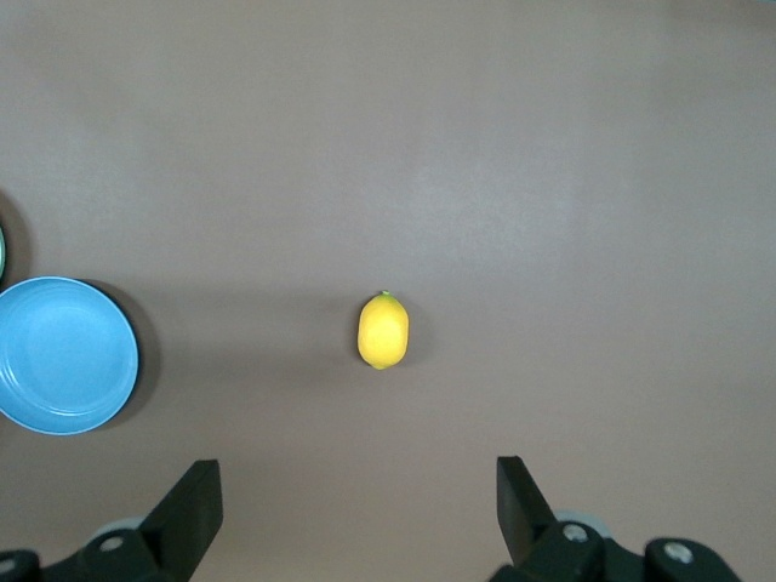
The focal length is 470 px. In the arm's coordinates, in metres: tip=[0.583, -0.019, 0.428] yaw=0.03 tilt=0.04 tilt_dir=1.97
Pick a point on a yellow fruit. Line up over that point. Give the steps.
Yellow fruit: at (383, 324)
Spot straight below the gripper: (382, 317)
Offset right in the image ≈ 0.001 m
Offset up in the image ≈ -0.007 m
Image right, in the arm's axes = (cos(yaw), sin(yaw)) = (cos(0.03), sin(0.03)) = (1.000, 0.030)
Image up, in the arm's axes = (-sin(yaw), cos(yaw)) = (-0.030, 1.000)
Move = offset right * image right + offset up * image up = 0.001 * (1.000, 0.030) + (-0.007) * (-0.030, 1.000) = (0.001, -0.007) m
New position = tip + move = (0.583, -0.019) + (0.001, -0.007) = (0.584, -0.026) m
Length of the move = sqrt(0.001^2 + (-0.007)^2) = 0.007 m
Lined up to begin with (within 0.02 m)? 0.007 < 0.02, so yes
